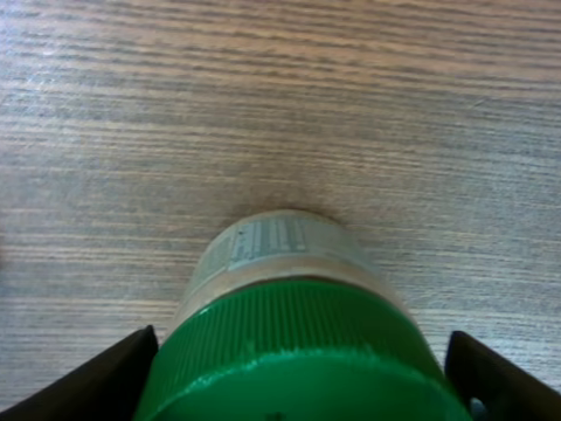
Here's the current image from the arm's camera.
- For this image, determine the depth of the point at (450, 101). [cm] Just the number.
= 12.9
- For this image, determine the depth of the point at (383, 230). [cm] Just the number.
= 14.0
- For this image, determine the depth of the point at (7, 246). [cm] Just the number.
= 13.7
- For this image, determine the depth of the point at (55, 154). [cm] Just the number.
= 12.9
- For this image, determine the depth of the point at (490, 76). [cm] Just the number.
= 12.7
